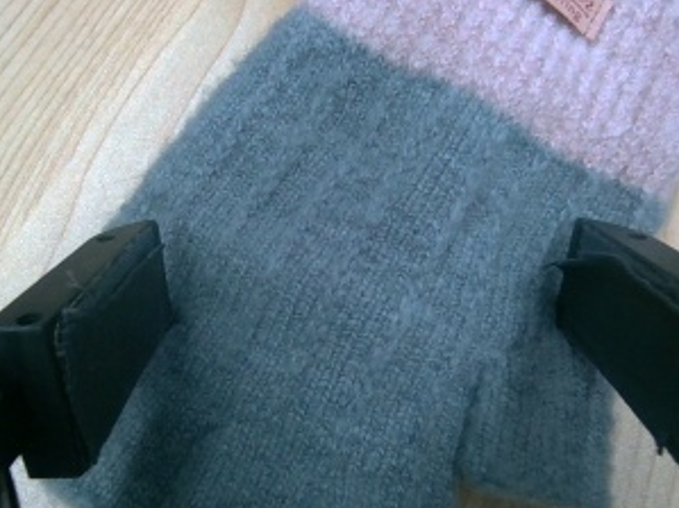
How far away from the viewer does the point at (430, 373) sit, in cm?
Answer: about 9.5 cm
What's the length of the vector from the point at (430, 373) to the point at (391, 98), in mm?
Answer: about 62 mm
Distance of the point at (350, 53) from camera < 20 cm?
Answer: yes
